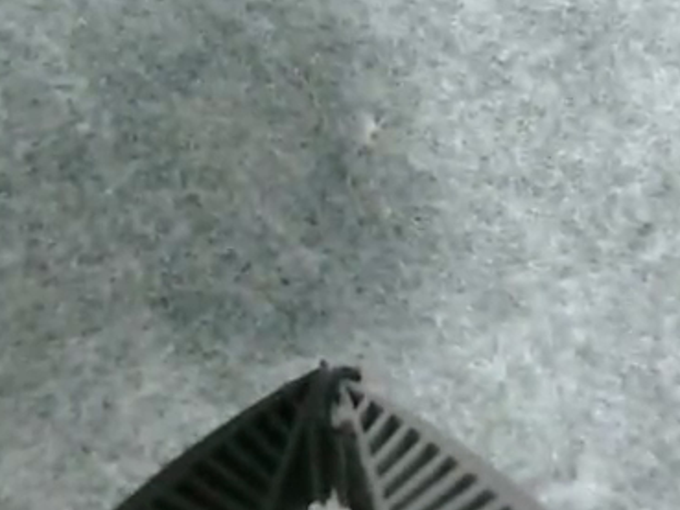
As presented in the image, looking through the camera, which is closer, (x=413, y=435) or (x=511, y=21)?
(x=413, y=435)

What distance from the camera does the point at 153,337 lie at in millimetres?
148

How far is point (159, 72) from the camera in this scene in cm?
15.8

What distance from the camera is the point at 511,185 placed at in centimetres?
16.5

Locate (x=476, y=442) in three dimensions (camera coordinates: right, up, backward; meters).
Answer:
(0.025, -0.035, -0.154)

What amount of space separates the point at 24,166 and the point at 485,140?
8.7 centimetres

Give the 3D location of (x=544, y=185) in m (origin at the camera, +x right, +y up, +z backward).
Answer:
(0.041, 0.014, -0.166)

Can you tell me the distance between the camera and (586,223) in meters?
0.166

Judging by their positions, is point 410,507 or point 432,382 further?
point 432,382

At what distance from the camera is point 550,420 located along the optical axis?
6.15 inches

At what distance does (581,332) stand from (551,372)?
0.010 m

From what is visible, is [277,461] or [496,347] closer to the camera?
[277,461]

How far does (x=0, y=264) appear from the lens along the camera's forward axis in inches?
5.77

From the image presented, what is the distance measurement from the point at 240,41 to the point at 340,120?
0.080 feet

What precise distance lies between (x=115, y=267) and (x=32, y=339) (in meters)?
0.018

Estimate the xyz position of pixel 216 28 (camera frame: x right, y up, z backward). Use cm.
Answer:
(-2.4, 4.4, -16.2)

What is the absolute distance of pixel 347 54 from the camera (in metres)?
0.165

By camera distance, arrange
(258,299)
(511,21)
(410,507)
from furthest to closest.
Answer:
(511,21), (258,299), (410,507)

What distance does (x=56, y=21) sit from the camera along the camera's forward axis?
0.516 feet

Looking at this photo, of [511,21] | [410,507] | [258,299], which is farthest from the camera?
[511,21]

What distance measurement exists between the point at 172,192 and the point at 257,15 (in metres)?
0.039

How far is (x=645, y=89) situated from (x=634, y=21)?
0.051ft

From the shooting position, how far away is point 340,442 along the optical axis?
0.384ft
